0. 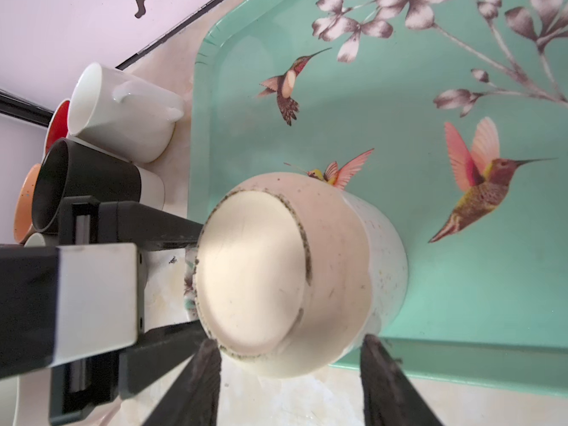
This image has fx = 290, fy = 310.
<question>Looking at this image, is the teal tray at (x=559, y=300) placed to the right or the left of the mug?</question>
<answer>Right</answer>
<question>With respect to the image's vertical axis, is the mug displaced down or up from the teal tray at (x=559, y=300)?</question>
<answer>Up</answer>
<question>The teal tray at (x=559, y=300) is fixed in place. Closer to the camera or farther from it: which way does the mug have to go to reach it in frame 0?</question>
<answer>Closer</answer>
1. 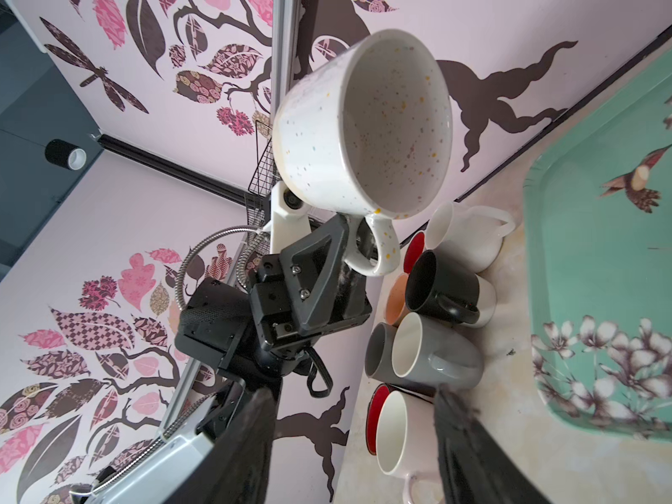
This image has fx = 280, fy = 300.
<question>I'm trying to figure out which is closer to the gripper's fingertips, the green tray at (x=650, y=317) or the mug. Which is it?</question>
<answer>The mug</answer>
